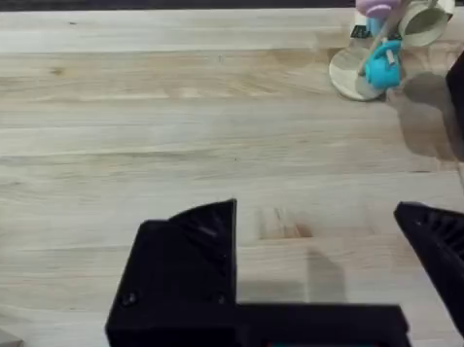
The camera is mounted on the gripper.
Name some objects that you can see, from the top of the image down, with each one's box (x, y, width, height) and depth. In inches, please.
- beige mug: [398, 0, 52, 47]; 18.7 in
- blue mug: [367, 17, 17, 20]; 19.8 in
- blue mug: [365, 40, 36, 50]; 19.8 in

